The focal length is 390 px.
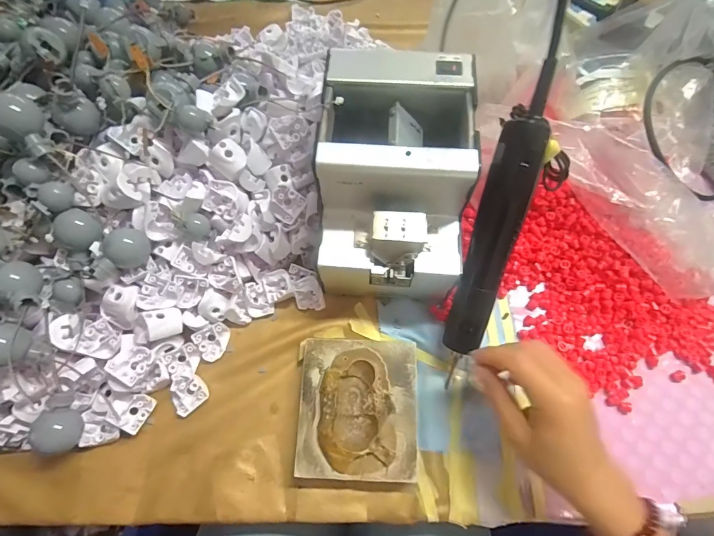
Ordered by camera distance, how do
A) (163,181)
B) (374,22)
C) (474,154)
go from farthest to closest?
(374,22), (163,181), (474,154)

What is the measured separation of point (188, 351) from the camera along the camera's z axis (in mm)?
368

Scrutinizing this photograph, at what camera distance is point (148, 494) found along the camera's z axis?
0.335 metres

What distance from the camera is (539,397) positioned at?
0.264 m

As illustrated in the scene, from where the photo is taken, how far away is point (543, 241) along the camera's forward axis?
0.410 meters

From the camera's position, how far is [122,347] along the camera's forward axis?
0.350 metres

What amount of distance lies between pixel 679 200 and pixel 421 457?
1.097 ft

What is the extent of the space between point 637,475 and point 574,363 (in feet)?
0.340

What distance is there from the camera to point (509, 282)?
1.301 feet

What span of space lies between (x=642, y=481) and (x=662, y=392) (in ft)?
0.281

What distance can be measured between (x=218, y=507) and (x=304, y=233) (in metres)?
0.253

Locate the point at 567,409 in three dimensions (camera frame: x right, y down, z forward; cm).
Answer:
(14.1, 9.5, 25.7)

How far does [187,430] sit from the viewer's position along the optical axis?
353mm

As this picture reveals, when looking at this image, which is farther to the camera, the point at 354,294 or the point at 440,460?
the point at 354,294

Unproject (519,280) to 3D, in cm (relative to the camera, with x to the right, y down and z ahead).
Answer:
(17.2, 1.4, 40.7)

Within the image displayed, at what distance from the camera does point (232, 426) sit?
35.5cm

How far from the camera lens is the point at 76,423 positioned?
33.1cm

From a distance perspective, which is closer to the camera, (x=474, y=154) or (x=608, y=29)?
(x=474, y=154)

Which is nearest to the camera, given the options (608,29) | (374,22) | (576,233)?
(576,233)

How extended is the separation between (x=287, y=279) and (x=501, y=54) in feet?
1.126

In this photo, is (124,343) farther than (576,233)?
No

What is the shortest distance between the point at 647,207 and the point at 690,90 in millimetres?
149

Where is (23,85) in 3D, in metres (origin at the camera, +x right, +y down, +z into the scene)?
(-0.332, -0.182, 0.384)
